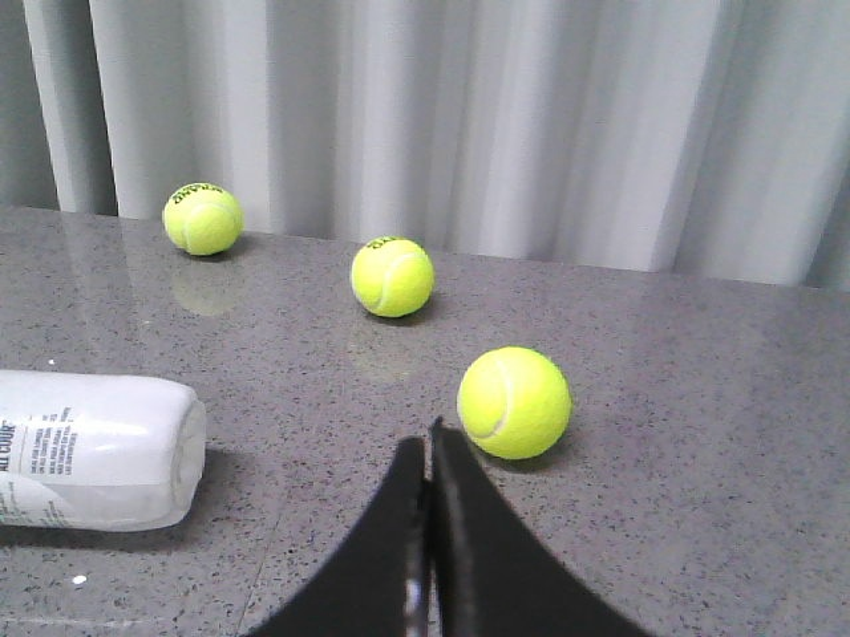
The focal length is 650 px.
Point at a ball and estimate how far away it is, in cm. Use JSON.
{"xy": [514, 404], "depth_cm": 36.8}
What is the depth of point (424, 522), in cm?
8.6
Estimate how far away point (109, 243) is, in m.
0.63
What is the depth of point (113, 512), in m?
0.30
